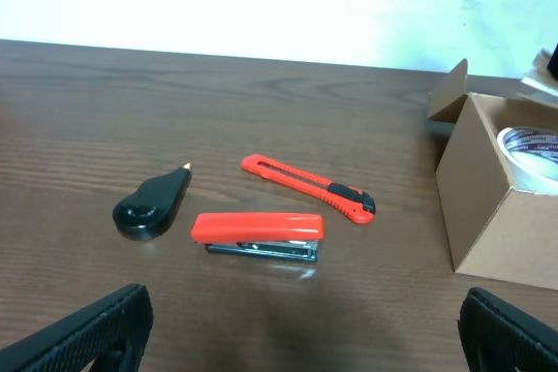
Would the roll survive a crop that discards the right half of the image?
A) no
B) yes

A

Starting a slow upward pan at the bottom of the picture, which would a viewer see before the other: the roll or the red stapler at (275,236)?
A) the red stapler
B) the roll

A

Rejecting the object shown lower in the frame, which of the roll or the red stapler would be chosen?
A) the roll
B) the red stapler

A

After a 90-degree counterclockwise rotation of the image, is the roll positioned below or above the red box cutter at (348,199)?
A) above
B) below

A

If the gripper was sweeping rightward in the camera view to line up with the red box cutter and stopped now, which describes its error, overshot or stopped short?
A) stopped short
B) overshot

A

